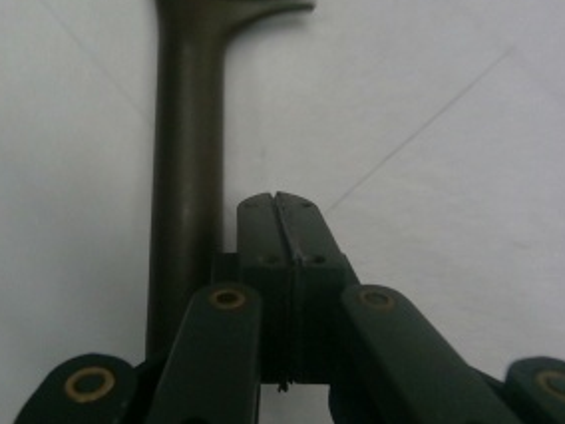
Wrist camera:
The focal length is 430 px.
**Can you tell how far the surface at 371,417 is from the camera, in centimetres? Roughly is fine. Return JSON.**
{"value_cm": 6}

**Is it the surface at 60,86 or the surface at 279,309 that's farther from the camera? Return JSON.**
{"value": "surface at 60,86"}

**Which object has the greater depth, the surface at 241,26 or the surface at 154,247? Return JSON.**
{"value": "surface at 241,26"}

**How much distance separates the camera from the surface at 223,263, in centimetres? Roughly is fine. Return JSON.**
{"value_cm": 9}

**Find the real distance, not the image one, between the surface at 279,309 and the surface at 154,247. Measure in centimetres. Roughly is fine. Return JSON.**
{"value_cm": 3}

**How far do you reckon the surface at 223,263 is from the surface at 142,172, in centimetres? Roughly is fine. Return JSON.**
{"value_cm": 5}

